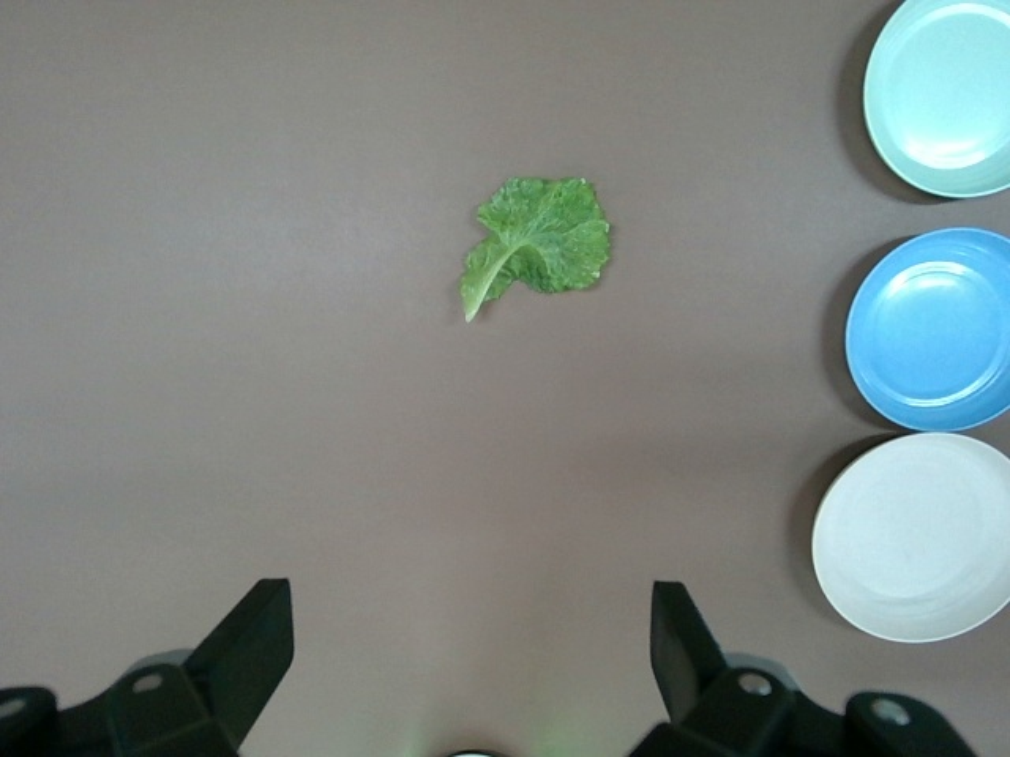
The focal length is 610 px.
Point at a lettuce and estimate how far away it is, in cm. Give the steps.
Location: (548, 229)
Edges: (467, 256), (604, 217)
Apparent span = sqrt((604 - 467)^2 + (256 - 217)^2) = 142 px
Physical span ≈ 13.8 cm
Depth = focal length * physical span / apparent span = 610 * 13.8 / 142 = 59.3 cm
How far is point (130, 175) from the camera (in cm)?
60.4
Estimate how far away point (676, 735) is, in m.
0.09
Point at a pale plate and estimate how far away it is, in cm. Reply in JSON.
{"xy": [912, 519], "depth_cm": 63.5}
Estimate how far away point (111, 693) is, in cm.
10.3
